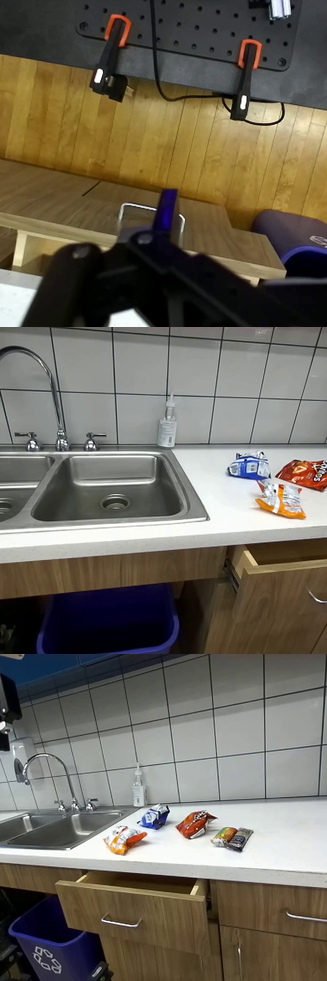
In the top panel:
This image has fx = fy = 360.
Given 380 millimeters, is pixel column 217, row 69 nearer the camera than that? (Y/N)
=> N
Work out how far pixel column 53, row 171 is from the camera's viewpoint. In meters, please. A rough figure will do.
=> ~1.26 meters
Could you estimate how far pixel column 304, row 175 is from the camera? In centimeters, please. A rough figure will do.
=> ~129 centimeters
